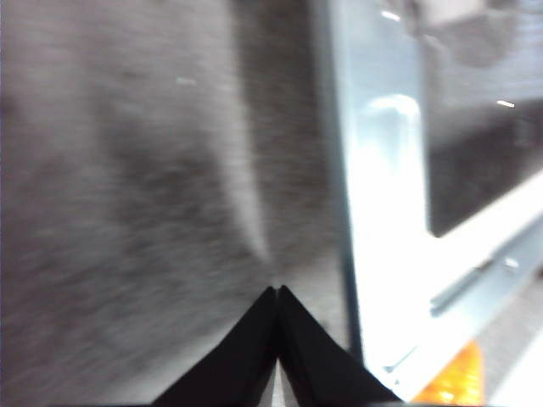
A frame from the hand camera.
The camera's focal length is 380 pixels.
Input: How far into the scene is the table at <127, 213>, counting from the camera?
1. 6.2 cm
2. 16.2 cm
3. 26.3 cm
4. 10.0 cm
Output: 4
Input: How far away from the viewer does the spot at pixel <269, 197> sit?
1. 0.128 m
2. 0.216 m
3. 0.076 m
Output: 1
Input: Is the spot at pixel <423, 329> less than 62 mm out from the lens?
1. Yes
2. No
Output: 2
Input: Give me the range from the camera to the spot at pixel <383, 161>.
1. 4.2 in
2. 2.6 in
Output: 1
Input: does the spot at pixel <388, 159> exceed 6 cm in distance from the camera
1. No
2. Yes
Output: 2
